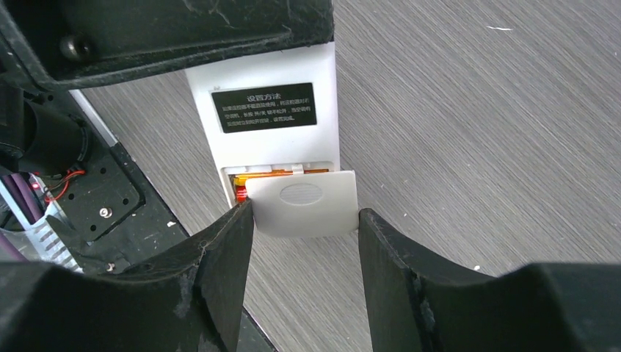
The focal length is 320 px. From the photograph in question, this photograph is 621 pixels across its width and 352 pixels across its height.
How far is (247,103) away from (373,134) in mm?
216

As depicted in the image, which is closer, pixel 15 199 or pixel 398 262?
pixel 398 262

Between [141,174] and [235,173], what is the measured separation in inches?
9.05

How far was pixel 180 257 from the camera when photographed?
84 millimetres

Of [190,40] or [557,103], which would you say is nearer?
[190,40]

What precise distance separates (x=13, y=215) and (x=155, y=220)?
0.152m

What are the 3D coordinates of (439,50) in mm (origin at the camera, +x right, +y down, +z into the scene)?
(132, -128, 322)

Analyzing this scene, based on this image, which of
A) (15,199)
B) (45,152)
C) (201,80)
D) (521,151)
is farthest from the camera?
(15,199)

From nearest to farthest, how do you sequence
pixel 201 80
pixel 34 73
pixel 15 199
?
1. pixel 34 73
2. pixel 201 80
3. pixel 15 199

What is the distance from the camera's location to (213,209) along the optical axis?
0.313m

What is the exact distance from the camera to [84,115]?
32.9 centimetres

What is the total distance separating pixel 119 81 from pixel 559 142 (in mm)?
364

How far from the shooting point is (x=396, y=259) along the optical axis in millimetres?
86

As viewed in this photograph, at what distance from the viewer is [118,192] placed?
1.025 feet

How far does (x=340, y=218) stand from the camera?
0.489ft

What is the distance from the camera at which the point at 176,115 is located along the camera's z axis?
0.329 meters

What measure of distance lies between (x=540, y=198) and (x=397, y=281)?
28.9 cm

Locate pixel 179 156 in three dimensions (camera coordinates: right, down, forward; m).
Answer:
(-0.133, -0.020, 0.322)

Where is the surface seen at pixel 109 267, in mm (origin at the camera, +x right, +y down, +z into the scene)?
(-193, 88, 302)

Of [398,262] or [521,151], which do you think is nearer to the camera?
[398,262]

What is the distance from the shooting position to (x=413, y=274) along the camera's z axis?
0.072 meters

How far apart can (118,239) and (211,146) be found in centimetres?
24.8

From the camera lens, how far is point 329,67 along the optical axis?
108 mm
